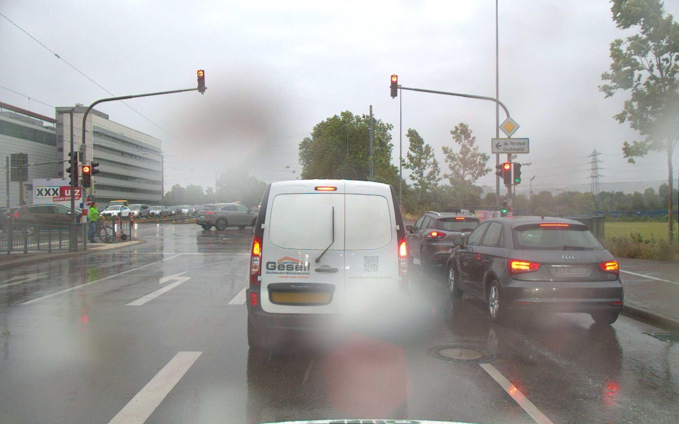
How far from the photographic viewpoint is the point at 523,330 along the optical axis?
7.29 metres

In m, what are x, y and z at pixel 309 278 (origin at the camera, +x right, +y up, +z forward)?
(-0.36, -0.68, 5.73)

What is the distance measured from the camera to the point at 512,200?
2326cm

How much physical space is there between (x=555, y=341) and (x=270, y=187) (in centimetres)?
411

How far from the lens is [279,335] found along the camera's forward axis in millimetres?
5633

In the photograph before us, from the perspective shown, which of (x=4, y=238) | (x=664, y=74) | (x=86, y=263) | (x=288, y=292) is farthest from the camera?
(x=86, y=263)

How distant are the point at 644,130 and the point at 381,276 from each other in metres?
15.7

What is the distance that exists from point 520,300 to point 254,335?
354 centimetres

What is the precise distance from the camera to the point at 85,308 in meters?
22.5

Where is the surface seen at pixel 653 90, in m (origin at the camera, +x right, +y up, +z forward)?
(8.82, 3.22, 16.36)

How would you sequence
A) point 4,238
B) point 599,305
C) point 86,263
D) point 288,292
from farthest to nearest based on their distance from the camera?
1. point 86,263
2. point 4,238
3. point 599,305
4. point 288,292

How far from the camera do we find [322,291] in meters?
5.67

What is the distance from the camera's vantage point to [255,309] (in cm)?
571

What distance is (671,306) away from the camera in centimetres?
832

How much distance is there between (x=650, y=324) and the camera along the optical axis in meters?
7.60

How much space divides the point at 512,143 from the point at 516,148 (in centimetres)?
28

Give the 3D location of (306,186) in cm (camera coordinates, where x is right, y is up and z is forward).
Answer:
(-39, 21, 581)

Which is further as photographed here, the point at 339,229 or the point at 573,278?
the point at 573,278

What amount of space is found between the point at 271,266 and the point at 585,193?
19.7 meters

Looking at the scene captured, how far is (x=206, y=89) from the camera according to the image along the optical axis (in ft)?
75.1

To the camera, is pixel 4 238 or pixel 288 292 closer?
pixel 288 292

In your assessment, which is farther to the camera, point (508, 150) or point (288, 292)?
point (508, 150)

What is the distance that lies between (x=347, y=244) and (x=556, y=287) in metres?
3.07
